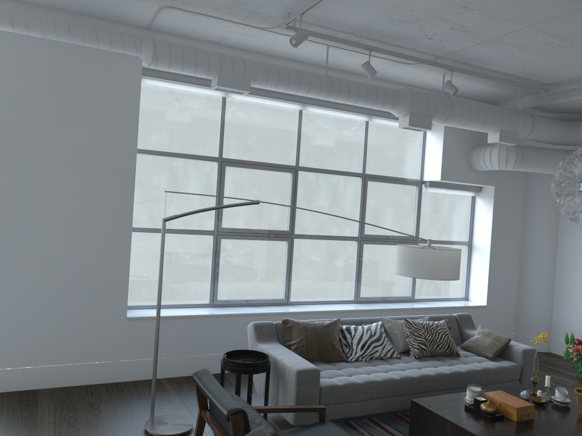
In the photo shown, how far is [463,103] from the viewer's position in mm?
5350

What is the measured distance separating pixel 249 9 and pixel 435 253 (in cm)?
237

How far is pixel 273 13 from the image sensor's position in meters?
4.04

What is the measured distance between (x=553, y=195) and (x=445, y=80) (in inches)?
99.1

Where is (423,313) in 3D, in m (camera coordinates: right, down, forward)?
(1.62, 1.16, 6.16)

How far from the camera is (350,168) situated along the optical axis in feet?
83.7

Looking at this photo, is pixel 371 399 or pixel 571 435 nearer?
pixel 571 435

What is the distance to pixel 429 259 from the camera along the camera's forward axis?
3.28 m

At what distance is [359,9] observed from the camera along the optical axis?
3.85 metres

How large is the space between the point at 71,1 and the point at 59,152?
1226mm

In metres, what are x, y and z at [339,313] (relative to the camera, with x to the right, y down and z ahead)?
(0.54, 1.07, 5.62)

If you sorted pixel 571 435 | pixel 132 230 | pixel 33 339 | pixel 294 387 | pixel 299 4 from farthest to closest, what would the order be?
pixel 132 230 → pixel 33 339 → pixel 299 4 → pixel 294 387 → pixel 571 435

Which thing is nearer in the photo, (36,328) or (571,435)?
(571,435)

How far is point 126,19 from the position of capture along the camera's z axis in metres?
4.36

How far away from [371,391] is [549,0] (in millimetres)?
3082

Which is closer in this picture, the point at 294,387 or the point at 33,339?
the point at 294,387

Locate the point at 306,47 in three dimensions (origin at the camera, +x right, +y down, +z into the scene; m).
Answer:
(0.14, -1.63, 4.82)

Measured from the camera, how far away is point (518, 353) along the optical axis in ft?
15.2

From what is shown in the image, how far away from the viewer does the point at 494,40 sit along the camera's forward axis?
429 cm

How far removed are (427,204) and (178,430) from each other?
25315mm

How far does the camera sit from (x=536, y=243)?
676cm

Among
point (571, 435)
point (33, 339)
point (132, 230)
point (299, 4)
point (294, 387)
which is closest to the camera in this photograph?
point (571, 435)

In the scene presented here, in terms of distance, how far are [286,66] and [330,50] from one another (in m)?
0.61
